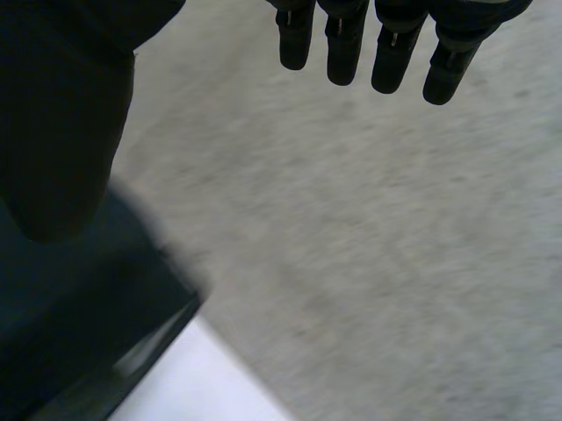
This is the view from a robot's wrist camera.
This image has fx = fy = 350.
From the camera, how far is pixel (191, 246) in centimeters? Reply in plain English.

Close to 55.5 centimetres.

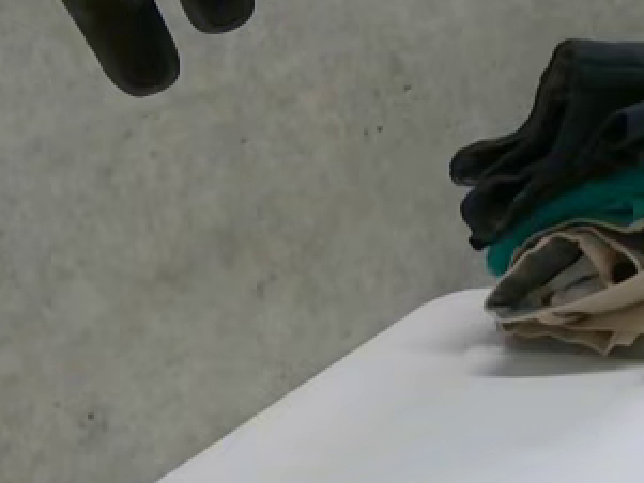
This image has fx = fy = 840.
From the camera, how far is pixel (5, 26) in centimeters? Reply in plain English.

Close to 71.6 centimetres.

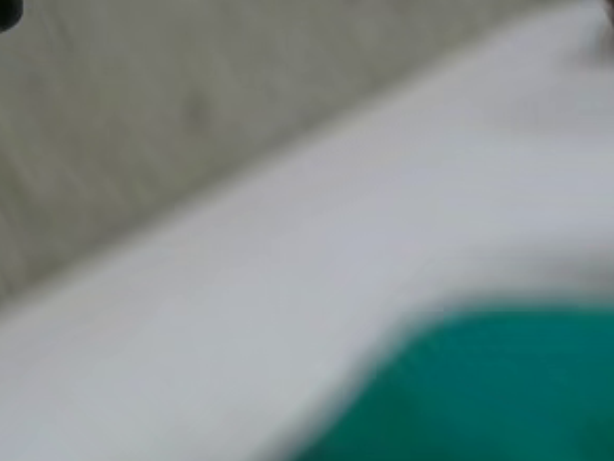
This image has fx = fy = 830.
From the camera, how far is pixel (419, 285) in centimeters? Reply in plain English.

Close to 39.2 centimetres.

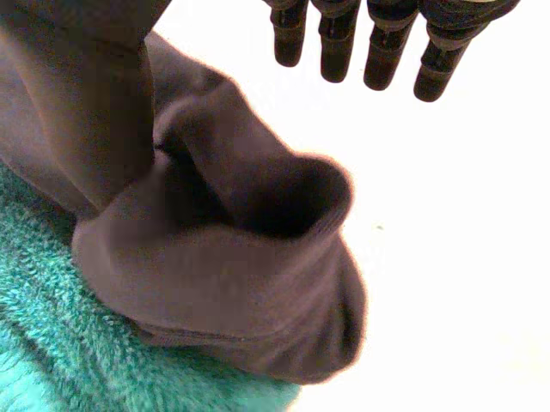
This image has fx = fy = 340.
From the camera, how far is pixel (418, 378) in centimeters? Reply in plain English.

Close to 49.6 centimetres.

